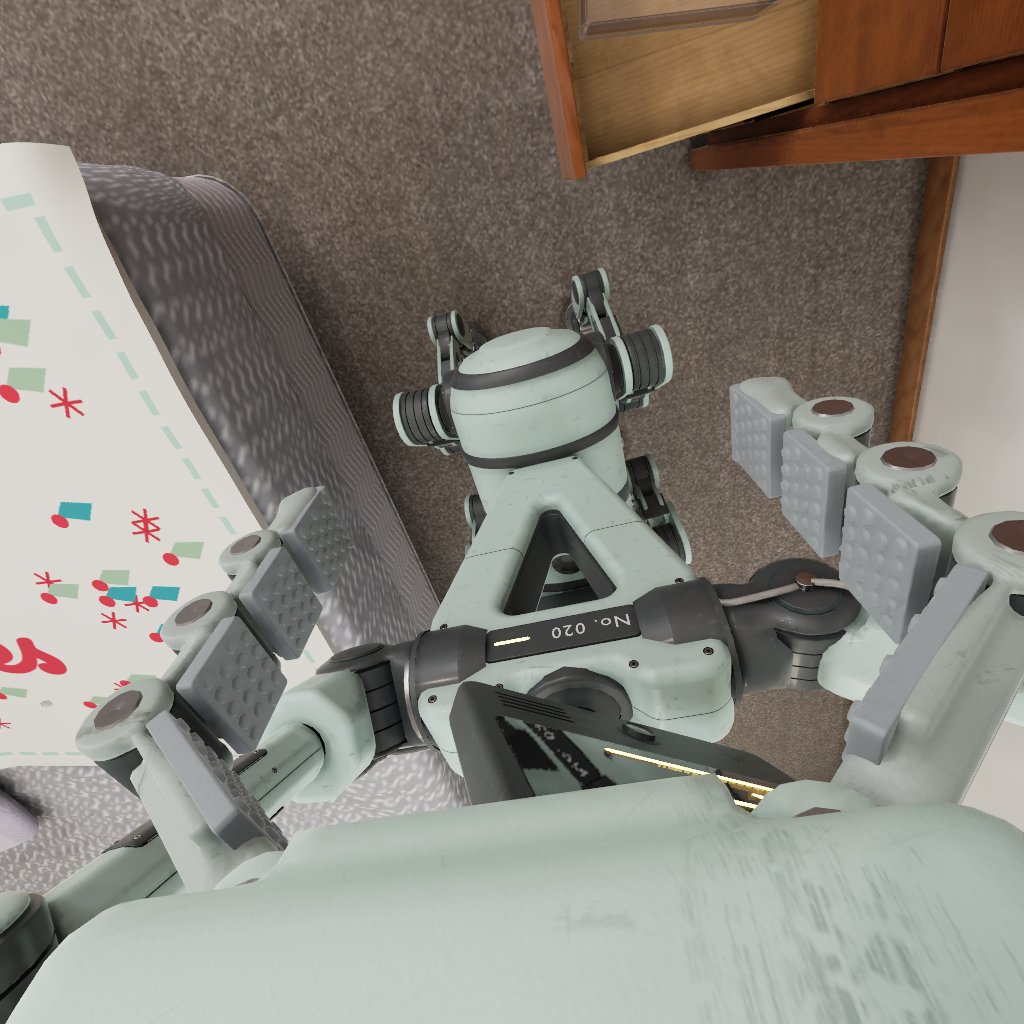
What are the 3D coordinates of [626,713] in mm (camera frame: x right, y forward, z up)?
(103, 460, -182)

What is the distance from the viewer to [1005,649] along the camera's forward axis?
0.06 m

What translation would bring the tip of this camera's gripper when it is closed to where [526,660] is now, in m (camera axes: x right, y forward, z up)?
(0.009, 0.312, -0.146)

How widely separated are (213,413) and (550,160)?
2.786ft

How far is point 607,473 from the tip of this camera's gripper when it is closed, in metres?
0.68

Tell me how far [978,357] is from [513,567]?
3.731 ft

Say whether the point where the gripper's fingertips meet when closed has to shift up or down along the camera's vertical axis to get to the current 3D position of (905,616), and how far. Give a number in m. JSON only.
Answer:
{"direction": "down", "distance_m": 0.029}

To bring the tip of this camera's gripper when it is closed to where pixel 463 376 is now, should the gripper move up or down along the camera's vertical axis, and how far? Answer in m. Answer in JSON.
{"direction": "up", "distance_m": 0.188}

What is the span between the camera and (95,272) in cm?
57.2

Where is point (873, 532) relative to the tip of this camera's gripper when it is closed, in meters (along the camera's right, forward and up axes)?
(0.056, -0.065, -0.015)

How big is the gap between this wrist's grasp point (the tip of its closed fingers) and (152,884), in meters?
0.30

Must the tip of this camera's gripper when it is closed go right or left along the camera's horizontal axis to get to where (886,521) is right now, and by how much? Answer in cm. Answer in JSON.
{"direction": "right", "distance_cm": 5.5}

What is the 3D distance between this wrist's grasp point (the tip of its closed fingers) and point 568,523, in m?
0.51

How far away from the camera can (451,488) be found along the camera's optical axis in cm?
148.6

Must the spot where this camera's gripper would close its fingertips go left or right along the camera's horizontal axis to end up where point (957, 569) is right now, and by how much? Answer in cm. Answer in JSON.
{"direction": "right", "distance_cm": 5.7}

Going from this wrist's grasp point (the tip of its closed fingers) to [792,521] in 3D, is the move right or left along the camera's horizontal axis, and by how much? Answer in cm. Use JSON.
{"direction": "right", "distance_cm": 5.9}

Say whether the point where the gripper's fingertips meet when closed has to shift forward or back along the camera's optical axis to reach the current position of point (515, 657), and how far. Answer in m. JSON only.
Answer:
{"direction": "forward", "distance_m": 0.318}

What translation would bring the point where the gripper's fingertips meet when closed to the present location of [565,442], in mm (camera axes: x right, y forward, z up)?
(76, 610, 91)

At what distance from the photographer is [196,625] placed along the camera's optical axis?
105 mm

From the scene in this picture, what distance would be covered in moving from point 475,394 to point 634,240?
671 mm
